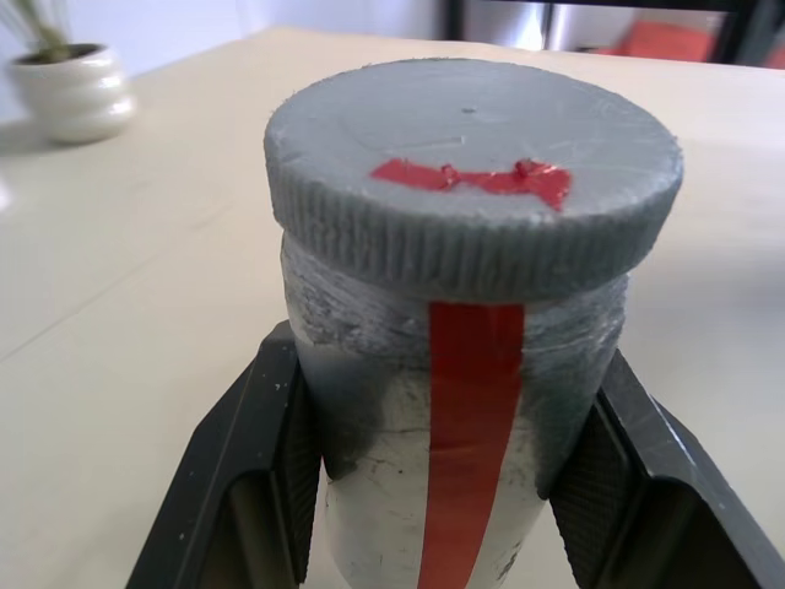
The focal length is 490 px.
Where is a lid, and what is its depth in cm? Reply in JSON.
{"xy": [472, 172], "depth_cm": 5.4}
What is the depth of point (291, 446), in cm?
6.3
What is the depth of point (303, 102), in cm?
6.5
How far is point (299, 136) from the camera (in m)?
0.058
